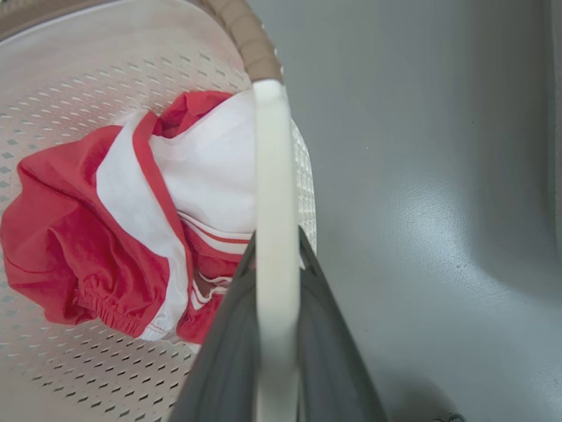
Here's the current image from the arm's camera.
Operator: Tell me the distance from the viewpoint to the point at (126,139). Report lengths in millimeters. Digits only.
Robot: 179
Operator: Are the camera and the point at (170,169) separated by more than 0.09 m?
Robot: yes
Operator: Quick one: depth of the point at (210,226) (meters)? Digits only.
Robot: 0.188
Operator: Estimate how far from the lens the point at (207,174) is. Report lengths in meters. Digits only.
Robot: 0.188
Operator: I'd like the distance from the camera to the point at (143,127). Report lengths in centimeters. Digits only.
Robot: 19.2
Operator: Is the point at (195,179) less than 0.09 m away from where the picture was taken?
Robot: no
